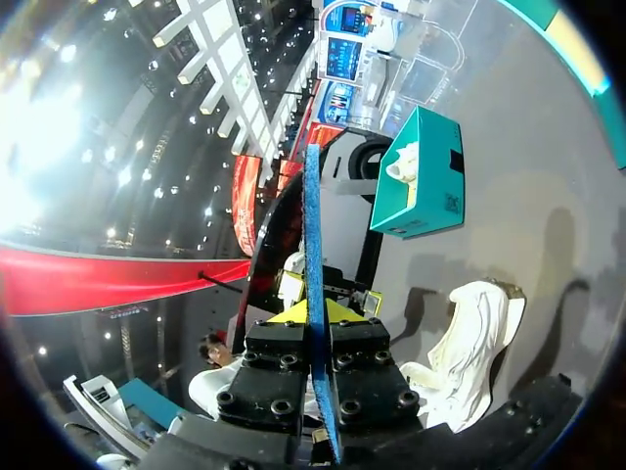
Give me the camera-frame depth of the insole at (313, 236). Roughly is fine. 9 cm.
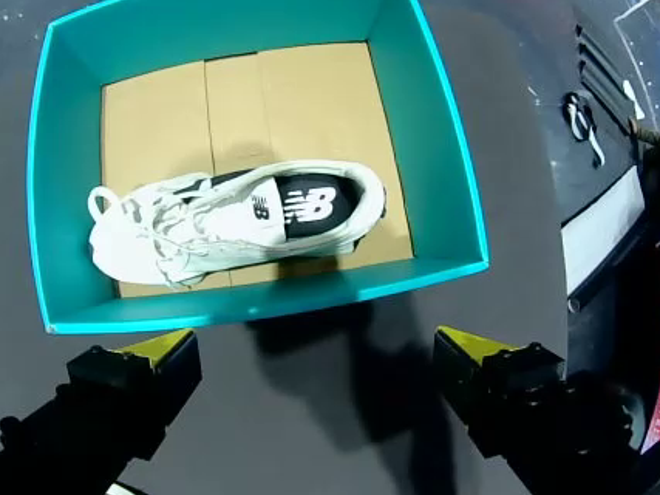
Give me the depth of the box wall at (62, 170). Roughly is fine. 23 cm.
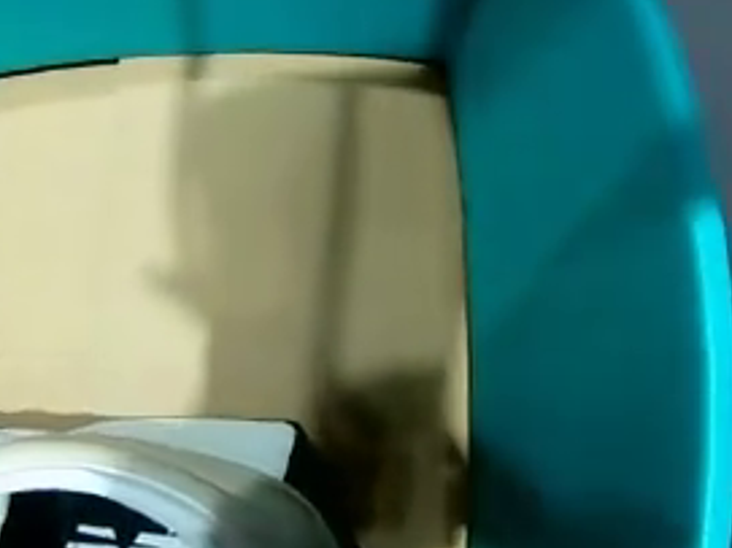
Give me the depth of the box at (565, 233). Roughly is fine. 15 cm.
